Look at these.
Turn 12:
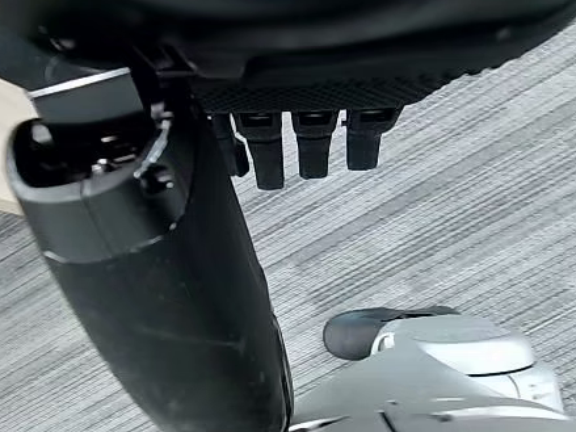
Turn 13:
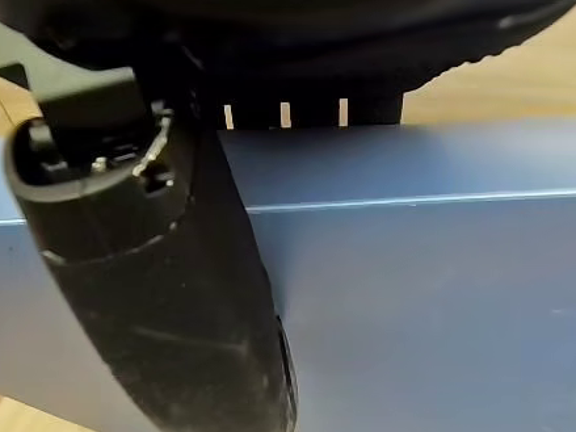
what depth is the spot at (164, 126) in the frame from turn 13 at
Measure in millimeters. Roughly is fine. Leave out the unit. 61
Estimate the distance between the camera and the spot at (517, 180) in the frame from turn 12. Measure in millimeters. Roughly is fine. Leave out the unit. 584
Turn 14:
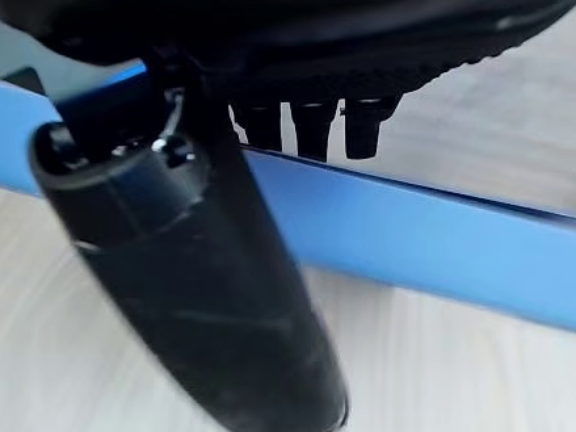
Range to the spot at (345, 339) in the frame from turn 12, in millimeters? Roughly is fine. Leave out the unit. 576
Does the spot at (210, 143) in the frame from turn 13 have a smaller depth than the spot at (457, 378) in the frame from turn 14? Yes
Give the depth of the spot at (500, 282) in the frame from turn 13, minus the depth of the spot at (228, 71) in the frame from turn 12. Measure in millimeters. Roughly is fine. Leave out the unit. 45
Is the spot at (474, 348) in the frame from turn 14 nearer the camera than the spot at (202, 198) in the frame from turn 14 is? No
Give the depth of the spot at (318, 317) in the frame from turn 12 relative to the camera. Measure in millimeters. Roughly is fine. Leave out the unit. 605
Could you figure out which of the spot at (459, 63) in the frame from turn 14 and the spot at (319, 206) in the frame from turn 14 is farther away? spot at (319, 206) in the frame from turn 14
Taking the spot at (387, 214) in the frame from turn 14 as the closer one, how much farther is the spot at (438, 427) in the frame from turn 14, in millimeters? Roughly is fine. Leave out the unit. 141
